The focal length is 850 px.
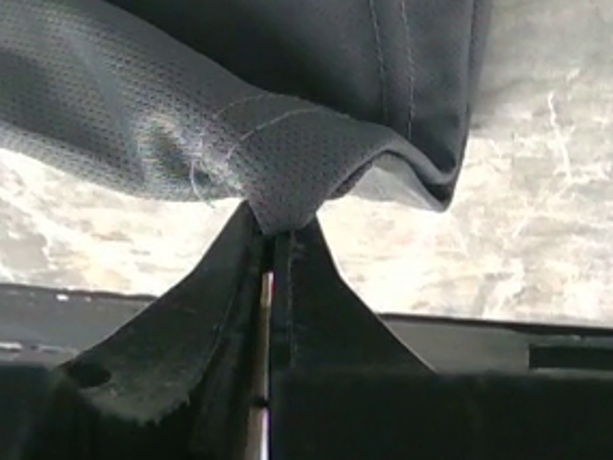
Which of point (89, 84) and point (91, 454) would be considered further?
point (89, 84)

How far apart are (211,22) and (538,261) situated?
0.439ft

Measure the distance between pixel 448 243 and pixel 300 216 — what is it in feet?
0.425

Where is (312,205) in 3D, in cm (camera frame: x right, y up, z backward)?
(0.1, 0.4, -14.0)

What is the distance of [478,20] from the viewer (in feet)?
0.529

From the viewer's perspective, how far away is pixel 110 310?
380 mm

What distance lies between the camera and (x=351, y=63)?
173 mm

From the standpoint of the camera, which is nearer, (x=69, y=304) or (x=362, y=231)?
(x=362, y=231)

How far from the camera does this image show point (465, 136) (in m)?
0.186

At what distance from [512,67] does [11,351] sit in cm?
36.2

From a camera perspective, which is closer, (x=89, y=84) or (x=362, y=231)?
(x=89, y=84)

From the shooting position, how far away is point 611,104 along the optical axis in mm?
180

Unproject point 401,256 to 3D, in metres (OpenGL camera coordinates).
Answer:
(0.030, -0.008, -0.273)

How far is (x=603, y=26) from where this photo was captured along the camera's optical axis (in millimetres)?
157

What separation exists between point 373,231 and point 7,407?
228mm

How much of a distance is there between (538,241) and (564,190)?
3.2cm

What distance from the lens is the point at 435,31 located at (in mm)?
162

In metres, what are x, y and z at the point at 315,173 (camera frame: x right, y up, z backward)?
(0.001, 0.010, -0.145)

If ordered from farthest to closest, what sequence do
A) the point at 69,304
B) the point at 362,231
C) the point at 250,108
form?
the point at 69,304, the point at 362,231, the point at 250,108

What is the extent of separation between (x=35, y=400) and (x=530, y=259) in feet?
0.772

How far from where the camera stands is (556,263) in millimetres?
255

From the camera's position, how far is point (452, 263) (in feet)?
0.884

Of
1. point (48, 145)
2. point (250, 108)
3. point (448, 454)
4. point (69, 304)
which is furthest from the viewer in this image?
point (69, 304)
